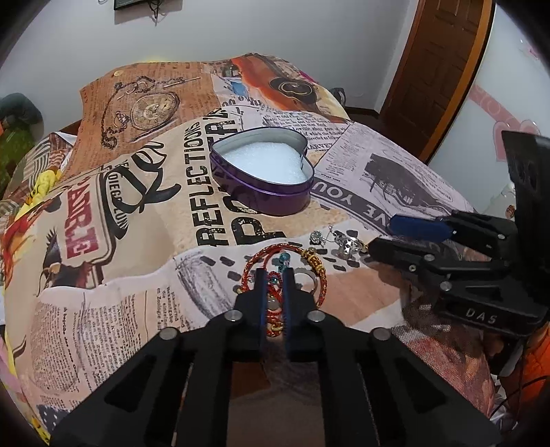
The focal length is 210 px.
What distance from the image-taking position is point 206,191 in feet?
0.60

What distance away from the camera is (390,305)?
12.0cm

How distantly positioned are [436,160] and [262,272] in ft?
4.33

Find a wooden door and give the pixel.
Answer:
(443, 69)

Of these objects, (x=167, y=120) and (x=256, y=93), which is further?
(x=256, y=93)

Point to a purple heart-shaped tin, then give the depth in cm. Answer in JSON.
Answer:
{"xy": [265, 193], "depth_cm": 16.9}

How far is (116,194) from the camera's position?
0.18 metres

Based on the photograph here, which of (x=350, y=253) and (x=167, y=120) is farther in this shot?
(x=167, y=120)

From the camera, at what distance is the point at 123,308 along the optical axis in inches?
4.30

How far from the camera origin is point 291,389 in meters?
0.09

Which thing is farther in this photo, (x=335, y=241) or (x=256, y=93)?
(x=256, y=93)

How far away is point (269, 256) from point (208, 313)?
0.06 m

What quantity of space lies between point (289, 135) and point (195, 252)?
16.2 centimetres

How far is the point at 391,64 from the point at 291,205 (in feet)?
7.47

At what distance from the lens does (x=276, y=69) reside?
59.4cm

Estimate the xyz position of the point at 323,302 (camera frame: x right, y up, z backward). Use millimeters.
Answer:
(30, -51, -124)

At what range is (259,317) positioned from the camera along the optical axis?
0.246ft

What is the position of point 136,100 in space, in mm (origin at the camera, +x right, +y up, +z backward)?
(-349, 304, -379)

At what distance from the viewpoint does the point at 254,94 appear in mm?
510
